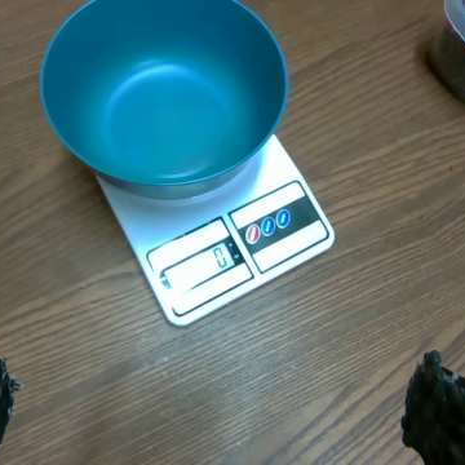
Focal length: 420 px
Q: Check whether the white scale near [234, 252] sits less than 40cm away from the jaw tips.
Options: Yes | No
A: Yes
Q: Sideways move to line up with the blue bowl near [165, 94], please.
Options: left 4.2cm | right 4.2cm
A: left 4.2cm
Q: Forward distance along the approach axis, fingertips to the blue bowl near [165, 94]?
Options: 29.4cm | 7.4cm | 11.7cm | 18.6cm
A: 29.4cm
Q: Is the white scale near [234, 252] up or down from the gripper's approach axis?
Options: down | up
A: down
